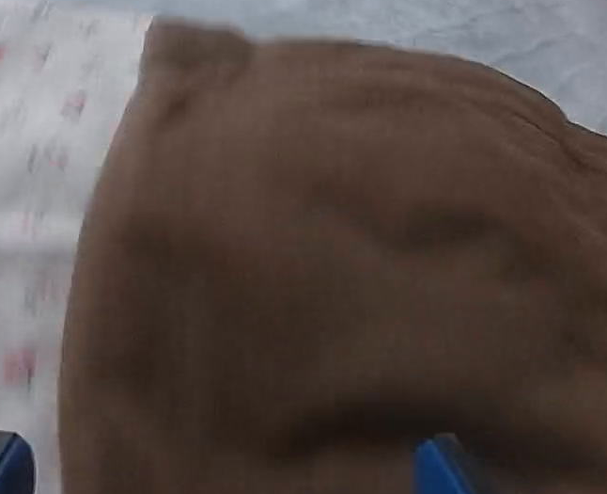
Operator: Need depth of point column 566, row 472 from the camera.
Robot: 20.7 cm.
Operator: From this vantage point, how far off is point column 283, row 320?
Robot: 19.3 cm.
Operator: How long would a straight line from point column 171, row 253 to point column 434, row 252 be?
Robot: 10.4 cm.
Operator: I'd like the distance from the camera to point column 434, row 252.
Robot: 22.8 cm.
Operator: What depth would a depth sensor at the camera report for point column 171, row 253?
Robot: 19.0 cm.
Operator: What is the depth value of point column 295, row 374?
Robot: 18.6 cm.
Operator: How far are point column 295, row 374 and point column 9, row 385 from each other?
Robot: 9.5 cm.
